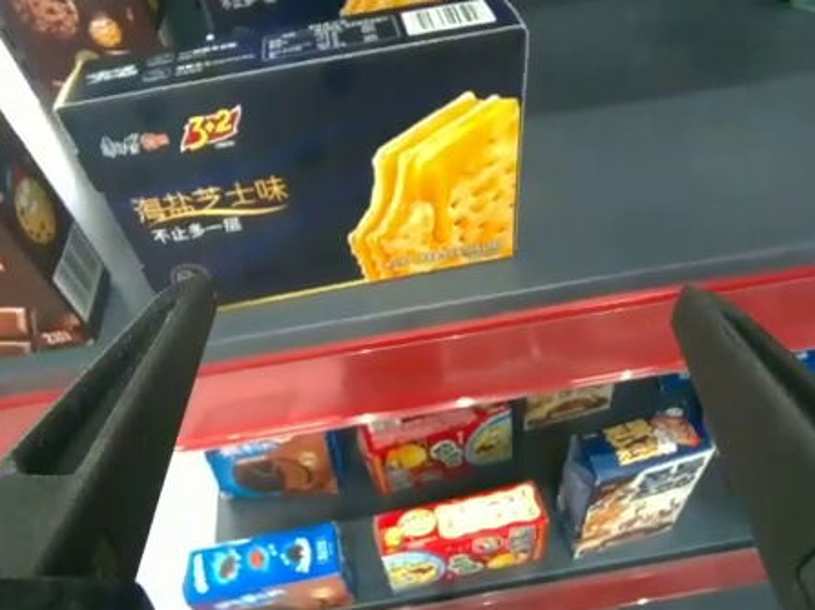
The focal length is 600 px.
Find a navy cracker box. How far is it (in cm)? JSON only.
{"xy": [299, 152], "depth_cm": 20.6}
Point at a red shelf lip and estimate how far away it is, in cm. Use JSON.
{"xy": [597, 592], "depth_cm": 53.3}
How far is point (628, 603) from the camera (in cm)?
54.2
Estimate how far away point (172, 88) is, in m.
0.18
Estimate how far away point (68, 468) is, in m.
0.08
